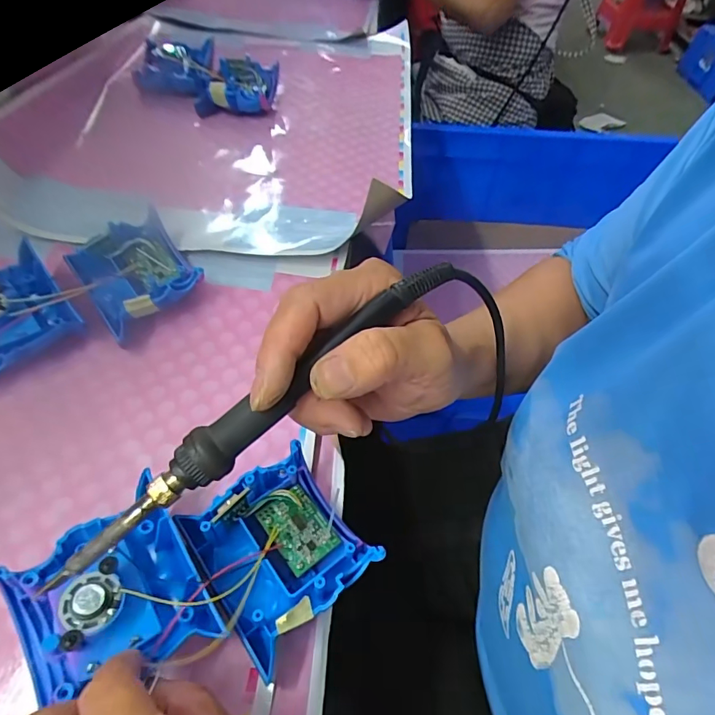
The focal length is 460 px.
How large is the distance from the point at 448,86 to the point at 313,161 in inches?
23.00

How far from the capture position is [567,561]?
9.02 inches

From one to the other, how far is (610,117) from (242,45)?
2.098m

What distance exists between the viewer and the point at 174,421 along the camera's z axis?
1.038ft

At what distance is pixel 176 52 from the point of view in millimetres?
535

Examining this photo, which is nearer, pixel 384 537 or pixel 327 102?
pixel 384 537

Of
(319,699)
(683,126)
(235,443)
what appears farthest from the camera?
(683,126)

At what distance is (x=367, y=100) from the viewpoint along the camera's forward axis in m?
0.585

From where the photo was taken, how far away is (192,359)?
34.9cm

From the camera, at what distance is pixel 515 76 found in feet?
2.784

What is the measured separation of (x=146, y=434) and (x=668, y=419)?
0.973ft

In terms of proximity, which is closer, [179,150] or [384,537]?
[384,537]

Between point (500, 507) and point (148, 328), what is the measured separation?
0.980 feet

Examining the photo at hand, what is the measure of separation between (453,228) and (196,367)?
72.0 cm

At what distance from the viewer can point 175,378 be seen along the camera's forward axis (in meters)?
0.340

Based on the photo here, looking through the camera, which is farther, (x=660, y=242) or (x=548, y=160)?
(x=548, y=160)

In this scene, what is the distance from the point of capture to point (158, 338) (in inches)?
14.13

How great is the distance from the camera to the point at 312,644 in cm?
24.5

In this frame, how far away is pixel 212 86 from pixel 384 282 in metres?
0.435

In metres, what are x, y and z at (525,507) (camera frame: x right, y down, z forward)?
(0.096, 0.086, 0.265)

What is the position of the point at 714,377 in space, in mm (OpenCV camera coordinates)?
(140, 8, 182)

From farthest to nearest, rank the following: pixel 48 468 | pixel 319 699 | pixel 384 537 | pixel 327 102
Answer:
pixel 327 102, pixel 384 537, pixel 48 468, pixel 319 699

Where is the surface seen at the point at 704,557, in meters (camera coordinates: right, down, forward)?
(0.131, 0.076, 0.175)
